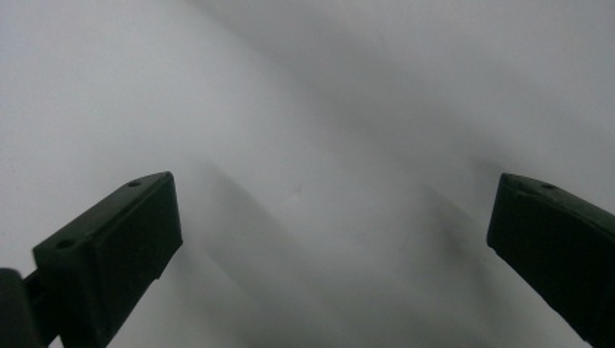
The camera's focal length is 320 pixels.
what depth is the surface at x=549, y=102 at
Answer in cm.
Around 11.3 centimetres.

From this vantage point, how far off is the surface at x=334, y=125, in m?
0.114 metres or so.

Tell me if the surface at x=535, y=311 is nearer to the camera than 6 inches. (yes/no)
Yes.

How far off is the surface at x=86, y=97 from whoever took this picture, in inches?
Around 4.6 inches.

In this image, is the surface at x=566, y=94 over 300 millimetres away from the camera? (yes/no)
No.

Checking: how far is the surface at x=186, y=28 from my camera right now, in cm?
Somewhere near 12.1 centimetres.

